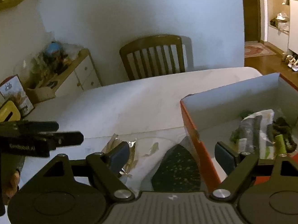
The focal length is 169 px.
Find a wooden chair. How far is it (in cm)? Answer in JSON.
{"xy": [156, 57], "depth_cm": 123.6}
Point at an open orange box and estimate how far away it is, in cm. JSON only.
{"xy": [196, 134], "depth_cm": 28.5}
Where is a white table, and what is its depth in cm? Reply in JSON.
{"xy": [128, 97], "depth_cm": 60.0}
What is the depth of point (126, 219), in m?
0.042
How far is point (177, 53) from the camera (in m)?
1.178
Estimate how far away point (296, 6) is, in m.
1.540
